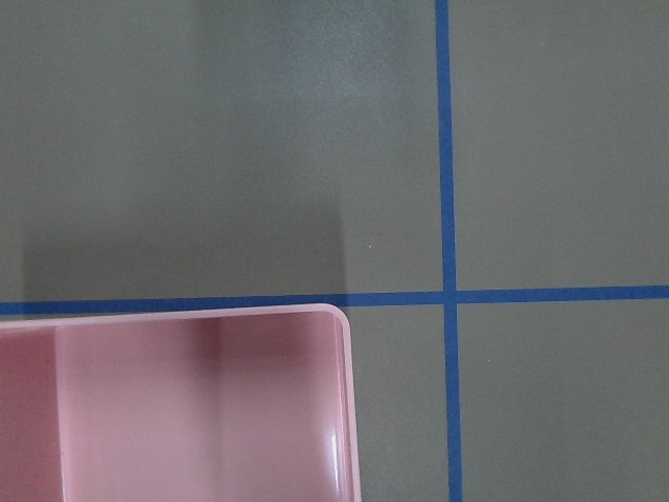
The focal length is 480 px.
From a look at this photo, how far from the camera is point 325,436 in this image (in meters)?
0.37

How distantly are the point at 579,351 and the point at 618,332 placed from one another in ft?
0.11

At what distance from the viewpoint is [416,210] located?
1.242 ft

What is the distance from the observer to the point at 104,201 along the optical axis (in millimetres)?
385

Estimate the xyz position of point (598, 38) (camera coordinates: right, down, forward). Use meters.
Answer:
(0.206, -0.165, 0.377)

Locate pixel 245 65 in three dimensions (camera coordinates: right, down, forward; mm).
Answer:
(-72, -146, 384)

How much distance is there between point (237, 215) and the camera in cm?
38.2

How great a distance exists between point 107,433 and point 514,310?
0.33 metres

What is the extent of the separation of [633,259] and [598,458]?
0.16m

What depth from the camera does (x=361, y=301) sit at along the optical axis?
14.90 inches

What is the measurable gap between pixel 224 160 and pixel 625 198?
315 mm

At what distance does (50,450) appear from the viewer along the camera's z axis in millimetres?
372

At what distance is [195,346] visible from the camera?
37.8cm

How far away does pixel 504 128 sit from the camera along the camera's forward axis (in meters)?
0.38

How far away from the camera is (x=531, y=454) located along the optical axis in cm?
37.2

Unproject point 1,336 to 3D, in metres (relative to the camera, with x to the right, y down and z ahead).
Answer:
(-0.229, 0.060, 0.331)

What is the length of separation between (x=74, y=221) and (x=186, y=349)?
137 millimetres

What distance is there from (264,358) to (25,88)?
0.955 feet
